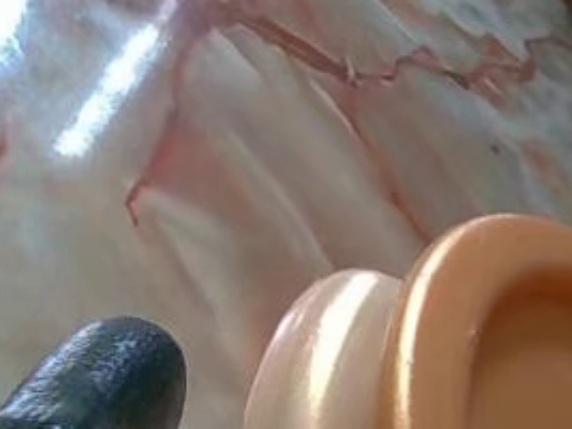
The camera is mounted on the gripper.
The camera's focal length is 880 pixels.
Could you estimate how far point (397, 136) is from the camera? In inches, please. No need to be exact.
around 10 in

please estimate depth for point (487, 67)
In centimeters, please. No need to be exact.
around 33 cm

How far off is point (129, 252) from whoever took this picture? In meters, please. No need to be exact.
around 0.15 m

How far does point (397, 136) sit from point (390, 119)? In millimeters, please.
around 6 mm

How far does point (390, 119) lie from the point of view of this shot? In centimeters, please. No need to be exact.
around 25 cm

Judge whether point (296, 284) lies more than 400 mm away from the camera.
nope

